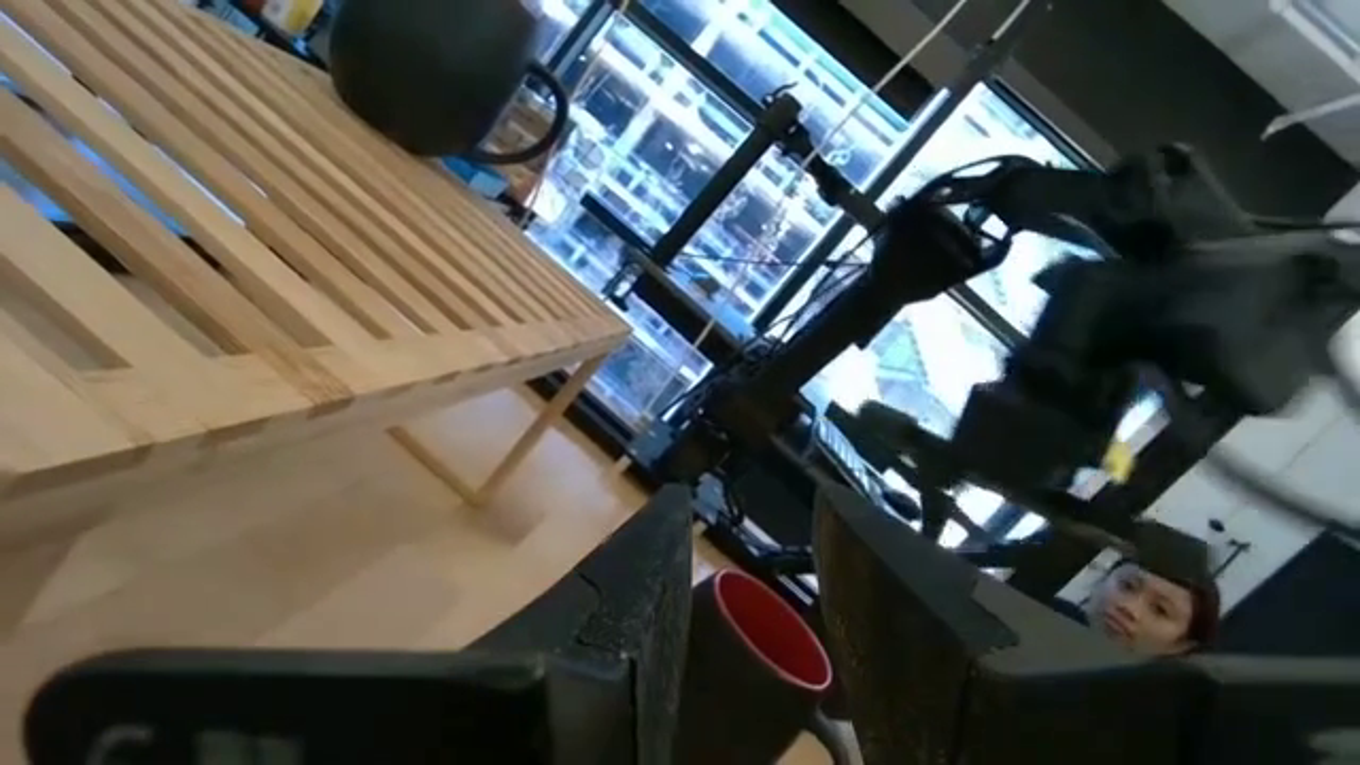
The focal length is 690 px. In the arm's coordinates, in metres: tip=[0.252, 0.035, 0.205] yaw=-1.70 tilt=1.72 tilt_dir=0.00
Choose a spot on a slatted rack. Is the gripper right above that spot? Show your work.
Slatted rack: pixel (253, 253)
Going straight down, the gripper lands at: (559, 716)
Error right in the image ≈ -0.118 m
Error up in the image ≈ 0.069 m
Image right, in the arm's axes = (cos(yaw), sin(yaw)) = (cos(-1.70), sin(-1.70)) = (-0.129, -0.992)
Image up, in the arm's axes = (-sin(yaw), cos(yaw)) = (0.992, -0.129)
Move = error right * image right + error up * image up = -0.118 * (-0.129, -0.992) + 0.069 * (0.992, -0.129) = (0.084, 0.108) m
Target = tip + move = (0.252, 0.035) + (0.084, 0.108) = (0.336, 0.143) m
Length of the move = sqrt(0.084^2 + 0.108^2) = 0.137 m
Lined up (within 0.02 m)? 0.137 >= 0.02, so no
